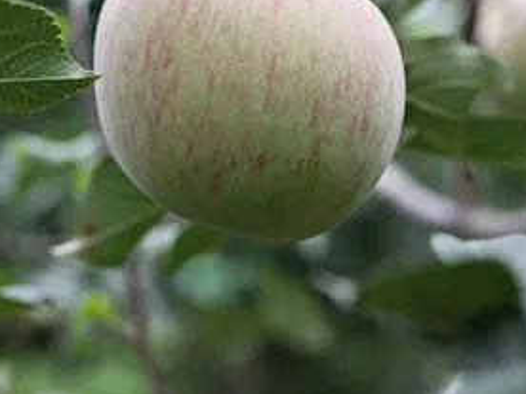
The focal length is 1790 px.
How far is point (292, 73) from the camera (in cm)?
38.9
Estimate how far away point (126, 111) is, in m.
0.400
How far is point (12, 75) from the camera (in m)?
0.372
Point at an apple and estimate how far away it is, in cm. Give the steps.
Location: (246, 92)
Edge pixels: (101, 16), (384, 164)
Apparent span = √((384 − 101)² + (164 − 16)²) = 319 px
Real span ≈ 7.0 cm
Distance from the camera = focal length × real span / apparent span = 1790 × 7.0 / 319 = 39.3 cm
